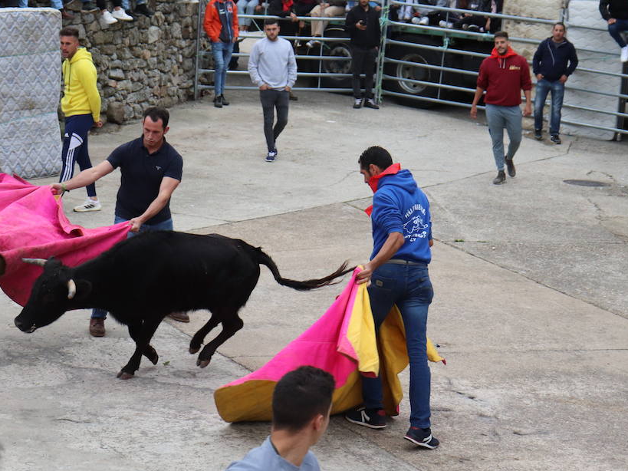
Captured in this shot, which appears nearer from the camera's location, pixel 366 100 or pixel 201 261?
pixel 201 261

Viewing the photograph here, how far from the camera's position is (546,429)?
22.9 ft

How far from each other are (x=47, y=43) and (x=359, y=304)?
27.4ft

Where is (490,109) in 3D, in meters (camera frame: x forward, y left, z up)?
(14.42, -2.27, 1.62)

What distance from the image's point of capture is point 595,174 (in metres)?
15.6

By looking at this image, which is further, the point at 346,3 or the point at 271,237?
the point at 346,3

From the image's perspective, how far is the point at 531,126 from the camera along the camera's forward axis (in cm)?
1861

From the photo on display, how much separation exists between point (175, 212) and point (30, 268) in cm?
485

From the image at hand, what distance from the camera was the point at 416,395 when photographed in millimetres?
6519

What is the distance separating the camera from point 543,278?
1072 cm

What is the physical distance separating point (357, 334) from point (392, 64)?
14390 millimetres

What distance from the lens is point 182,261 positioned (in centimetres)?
721

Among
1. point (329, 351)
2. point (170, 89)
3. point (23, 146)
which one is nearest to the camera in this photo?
point (329, 351)

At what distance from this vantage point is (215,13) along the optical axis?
18.6 m

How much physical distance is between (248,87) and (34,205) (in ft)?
40.2

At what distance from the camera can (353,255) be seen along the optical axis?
35.8 ft

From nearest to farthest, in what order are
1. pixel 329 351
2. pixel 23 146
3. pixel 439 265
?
1. pixel 329 351
2. pixel 439 265
3. pixel 23 146

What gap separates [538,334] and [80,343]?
3.60 m

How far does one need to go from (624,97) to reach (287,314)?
1005cm

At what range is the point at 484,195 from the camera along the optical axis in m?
14.0

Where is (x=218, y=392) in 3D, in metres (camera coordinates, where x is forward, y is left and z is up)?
(6.45, 0.55, -0.90)

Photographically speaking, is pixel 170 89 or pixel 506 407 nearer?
pixel 506 407

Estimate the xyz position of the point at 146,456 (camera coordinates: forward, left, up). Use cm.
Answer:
(607, 91, -119)
